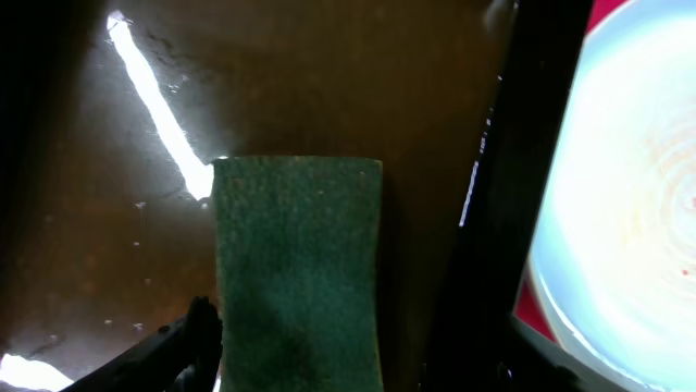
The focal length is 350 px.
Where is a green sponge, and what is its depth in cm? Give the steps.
Pixel: (299, 273)
Opposite edges: (217, 274), (374, 273)
Apparent span = sqrt((374 - 217)**2 + (274 - 273)**2) = 157 px
True span ~ 4.9 cm
Distance = focal length * true span / apparent span = 350 * 4.9 / 157 = 10.9 cm
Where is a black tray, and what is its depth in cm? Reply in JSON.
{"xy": [327, 87], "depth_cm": 13.9}
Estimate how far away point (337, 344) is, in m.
0.111
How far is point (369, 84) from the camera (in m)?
0.140
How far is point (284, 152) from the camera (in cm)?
13.7
